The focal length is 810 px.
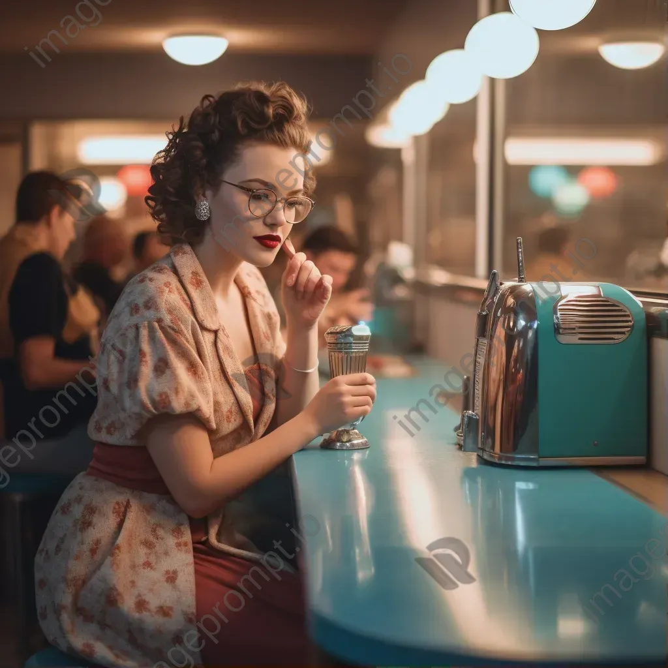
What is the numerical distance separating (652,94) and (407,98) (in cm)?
131

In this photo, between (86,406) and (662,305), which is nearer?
(662,305)

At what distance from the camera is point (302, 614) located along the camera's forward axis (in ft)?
3.62

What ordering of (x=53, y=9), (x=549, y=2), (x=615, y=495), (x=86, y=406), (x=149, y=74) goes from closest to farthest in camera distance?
1. (x=615, y=495)
2. (x=549, y=2)
3. (x=86, y=406)
4. (x=53, y=9)
5. (x=149, y=74)

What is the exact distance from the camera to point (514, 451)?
1.21m

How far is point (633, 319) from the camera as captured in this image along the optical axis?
4.05ft

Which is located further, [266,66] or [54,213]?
[266,66]

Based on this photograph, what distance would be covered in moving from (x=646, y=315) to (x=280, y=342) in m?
0.65

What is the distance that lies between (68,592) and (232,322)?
512 mm

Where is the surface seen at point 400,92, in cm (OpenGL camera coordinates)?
(41, 146, -490)

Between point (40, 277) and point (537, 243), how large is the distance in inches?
65.1

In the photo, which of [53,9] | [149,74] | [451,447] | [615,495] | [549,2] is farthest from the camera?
[149,74]

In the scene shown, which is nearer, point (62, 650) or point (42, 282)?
point (62, 650)

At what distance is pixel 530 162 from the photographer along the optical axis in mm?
2793

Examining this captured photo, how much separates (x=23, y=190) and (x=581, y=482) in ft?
6.19

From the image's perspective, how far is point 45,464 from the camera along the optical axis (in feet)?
6.49

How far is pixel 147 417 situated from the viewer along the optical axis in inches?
43.7

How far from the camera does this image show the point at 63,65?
22.3 feet

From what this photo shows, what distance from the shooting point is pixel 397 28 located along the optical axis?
555 cm

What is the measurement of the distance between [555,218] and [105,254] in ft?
6.26

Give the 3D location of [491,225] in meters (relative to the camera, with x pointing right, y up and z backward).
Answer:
(0.54, 0.37, -2.79)

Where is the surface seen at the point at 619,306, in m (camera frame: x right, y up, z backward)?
(0.44, 0.04, -1.24)

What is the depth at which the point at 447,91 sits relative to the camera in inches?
115
